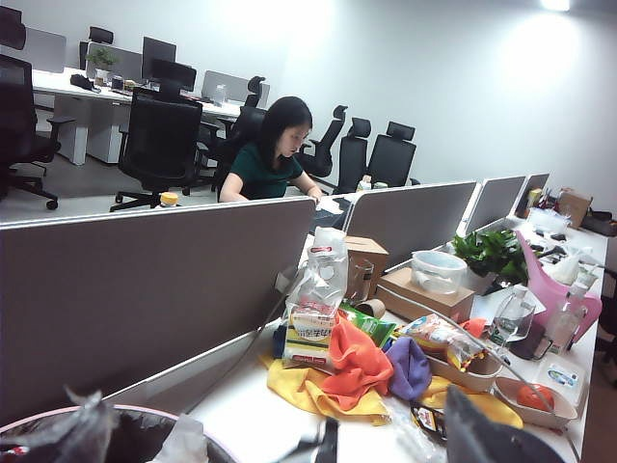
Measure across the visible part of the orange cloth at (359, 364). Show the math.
True span ≈ 14.9 cm
Endpoints: (351, 407), (366, 334)
Apparent span = √((366 - 351)² + (407 - 334)²) = 75 px
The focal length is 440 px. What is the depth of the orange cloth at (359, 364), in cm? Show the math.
Distance = focal length × true span / apparent span = 440 × 14.9 / 75 = 87.4 cm
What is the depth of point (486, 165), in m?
4.21
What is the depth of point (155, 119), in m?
3.07
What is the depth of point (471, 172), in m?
4.30
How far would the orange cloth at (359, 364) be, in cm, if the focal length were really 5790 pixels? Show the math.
Distance = focal length × true span / apparent span = 5790 × 14.9 / 75 = 1150.3 cm
